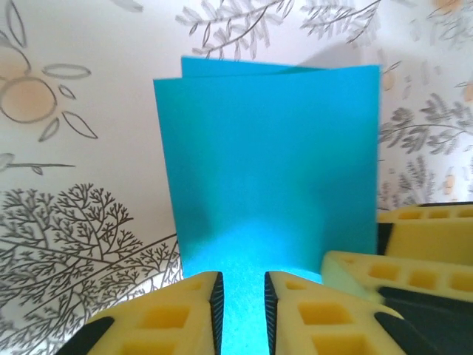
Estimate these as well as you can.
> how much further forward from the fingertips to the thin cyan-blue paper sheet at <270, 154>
0.037 m.
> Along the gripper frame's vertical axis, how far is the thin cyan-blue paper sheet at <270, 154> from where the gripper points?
Up by 0.030 m.
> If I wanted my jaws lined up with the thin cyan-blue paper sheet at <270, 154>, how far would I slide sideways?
Right by 0.010 m.
